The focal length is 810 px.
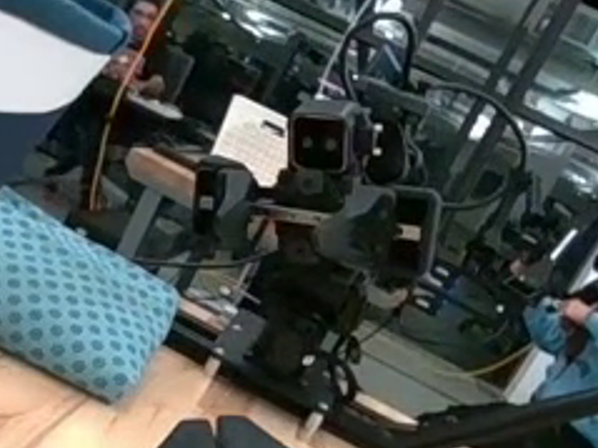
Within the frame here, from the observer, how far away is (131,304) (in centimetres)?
65.2

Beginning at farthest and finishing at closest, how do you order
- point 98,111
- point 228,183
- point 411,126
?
point 98,111
point 411,126
point 228,183

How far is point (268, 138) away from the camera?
249.9 cm

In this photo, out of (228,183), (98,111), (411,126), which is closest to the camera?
(228,183)

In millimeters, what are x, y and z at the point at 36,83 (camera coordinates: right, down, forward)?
(-85, -46, 257)

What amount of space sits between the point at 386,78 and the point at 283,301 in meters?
0.22

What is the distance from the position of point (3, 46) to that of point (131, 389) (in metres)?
0.46

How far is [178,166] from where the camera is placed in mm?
2148

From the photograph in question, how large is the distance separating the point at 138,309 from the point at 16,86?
16.90 inches

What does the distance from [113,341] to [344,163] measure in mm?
219

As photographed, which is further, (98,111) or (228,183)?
(98,111)

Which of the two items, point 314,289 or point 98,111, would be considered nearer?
point 314,289

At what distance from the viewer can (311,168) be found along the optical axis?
2.097ft

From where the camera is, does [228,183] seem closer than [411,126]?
Yes

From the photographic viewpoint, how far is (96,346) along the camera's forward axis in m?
0.59

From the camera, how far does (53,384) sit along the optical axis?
0.57m

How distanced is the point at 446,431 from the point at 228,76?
11.931 ft

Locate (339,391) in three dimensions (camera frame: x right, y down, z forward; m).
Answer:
(0.036, 0.160, 0.780)

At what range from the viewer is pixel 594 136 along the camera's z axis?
4266mm

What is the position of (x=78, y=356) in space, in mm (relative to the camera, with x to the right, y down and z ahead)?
(-163, 97, 579)

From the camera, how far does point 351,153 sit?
63.6 cm

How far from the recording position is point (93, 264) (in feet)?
2.18

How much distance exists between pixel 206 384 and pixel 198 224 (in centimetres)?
17.4
